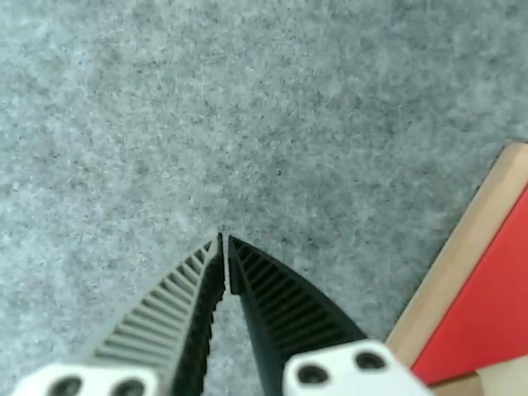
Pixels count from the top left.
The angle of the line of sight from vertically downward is 6°.
